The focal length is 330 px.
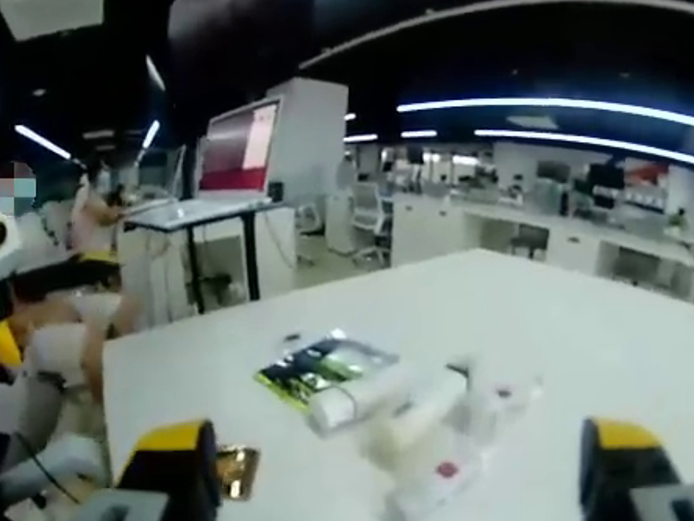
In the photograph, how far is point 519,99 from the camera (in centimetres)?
395.6

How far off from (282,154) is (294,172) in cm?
34.7

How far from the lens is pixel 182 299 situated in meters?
1.75

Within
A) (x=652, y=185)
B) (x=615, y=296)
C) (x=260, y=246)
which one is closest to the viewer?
(x=615, y=296)

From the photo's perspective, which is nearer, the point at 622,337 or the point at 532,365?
the point at 532,365

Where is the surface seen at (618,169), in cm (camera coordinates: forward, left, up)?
(357.9, -401.4, 149.8)

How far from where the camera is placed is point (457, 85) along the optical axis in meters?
4.33

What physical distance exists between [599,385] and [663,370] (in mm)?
158

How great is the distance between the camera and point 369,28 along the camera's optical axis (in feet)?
10.01

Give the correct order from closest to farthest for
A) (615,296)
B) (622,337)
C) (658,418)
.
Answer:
(658,418)
(622,337)
(615,296)

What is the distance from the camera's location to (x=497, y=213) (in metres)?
2.61

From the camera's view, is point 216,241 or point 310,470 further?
point 216,241

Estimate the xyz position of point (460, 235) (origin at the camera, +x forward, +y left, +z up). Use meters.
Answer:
(2.775, -0.993, 0.231)

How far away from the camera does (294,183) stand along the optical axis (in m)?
4.79

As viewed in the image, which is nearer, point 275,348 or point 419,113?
point 275,348

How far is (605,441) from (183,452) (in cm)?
12.4

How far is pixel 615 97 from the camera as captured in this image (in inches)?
115.64

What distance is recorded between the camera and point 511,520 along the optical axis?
0.17m

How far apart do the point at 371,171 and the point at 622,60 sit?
4144 mm

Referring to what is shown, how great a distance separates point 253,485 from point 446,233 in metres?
2.85

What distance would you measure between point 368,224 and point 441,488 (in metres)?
3.52

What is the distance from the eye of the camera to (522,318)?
54.0cm

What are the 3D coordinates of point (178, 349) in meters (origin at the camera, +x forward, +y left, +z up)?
(0.441, 0.260, -0.128)
